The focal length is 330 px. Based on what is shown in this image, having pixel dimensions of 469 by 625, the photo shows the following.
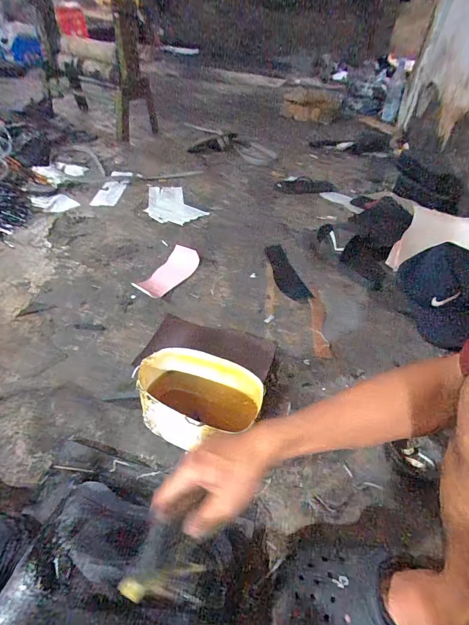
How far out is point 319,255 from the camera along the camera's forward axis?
3.271 feet

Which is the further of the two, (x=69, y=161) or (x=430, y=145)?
(x=69, y=161)

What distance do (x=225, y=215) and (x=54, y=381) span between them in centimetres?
78.2

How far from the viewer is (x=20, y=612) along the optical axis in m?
0.389

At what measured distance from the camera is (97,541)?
440 mm

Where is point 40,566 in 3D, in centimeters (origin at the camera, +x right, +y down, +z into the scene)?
(-24.1, 31.6, 41.7)

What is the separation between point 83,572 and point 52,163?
1.325m

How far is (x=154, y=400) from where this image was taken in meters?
0.497

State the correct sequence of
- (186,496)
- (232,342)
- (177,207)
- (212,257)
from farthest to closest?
(177,207) > (212,257) > (232,342) > (186,496)

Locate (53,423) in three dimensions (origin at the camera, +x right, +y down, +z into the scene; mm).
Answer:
(-318, 195, 588)

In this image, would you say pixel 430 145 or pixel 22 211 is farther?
pixel 22 211

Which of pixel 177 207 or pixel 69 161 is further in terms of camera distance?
pixel 69 161

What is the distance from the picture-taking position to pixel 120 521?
1.526ft

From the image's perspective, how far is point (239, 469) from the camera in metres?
0.356

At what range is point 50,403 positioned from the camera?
615mm

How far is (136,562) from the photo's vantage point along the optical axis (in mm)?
433

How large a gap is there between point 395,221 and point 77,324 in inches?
35.31

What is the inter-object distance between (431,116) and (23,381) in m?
0.998

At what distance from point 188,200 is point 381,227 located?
0.642 metres

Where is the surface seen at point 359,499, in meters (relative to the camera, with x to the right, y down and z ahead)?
(0.203, 0.303, 0.542)

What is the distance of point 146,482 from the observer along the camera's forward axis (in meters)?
0.523

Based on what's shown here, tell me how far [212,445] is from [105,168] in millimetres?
1238

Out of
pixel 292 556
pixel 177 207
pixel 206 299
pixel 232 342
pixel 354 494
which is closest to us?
pixel 292 556
